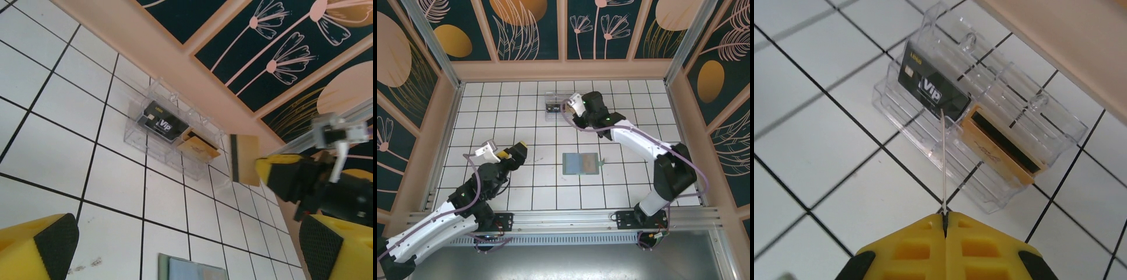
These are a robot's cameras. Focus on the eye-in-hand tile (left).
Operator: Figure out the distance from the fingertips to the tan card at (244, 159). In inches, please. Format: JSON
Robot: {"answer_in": 11.4}
